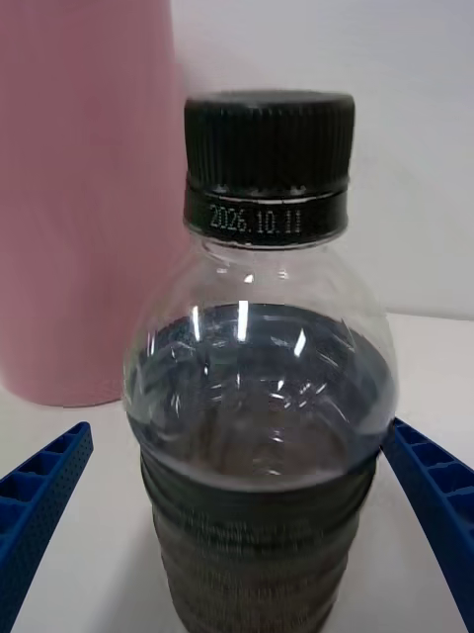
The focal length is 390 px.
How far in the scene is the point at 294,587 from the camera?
0.347ft

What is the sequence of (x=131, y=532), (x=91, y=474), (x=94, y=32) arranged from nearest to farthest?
(x=94, y=32) < (x=131, y=532) < (x=91, y=474)

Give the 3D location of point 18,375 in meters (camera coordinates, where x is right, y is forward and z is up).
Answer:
(-0.136, 0.245, -0.035)

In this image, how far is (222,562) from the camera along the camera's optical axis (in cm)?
9.7

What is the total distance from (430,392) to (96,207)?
23.5 cm

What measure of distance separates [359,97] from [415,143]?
5.2 cm

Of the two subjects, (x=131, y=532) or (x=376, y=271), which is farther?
(x=376, y=271)

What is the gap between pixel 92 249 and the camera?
0.201m

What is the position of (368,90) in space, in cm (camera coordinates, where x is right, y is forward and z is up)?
(9.3, 26.2, 15.6)

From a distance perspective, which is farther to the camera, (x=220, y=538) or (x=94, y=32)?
(x=94, y=32)

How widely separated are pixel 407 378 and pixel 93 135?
242 millimetres

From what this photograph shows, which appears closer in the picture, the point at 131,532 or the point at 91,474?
the point at 131,532

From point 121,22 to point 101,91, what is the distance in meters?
0.029

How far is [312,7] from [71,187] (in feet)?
0.648

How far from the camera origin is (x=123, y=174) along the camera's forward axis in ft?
0.634

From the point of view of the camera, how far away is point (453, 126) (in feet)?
0.866

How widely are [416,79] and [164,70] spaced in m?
0.169

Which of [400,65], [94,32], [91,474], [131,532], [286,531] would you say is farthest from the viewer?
[400,65]

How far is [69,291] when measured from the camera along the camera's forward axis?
208mm

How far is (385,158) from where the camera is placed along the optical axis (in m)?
0.283

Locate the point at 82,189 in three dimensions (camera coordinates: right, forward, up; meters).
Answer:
(-0.072, 0.184, 0.062)

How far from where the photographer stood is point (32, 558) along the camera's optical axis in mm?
95

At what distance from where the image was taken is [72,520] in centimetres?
19.0
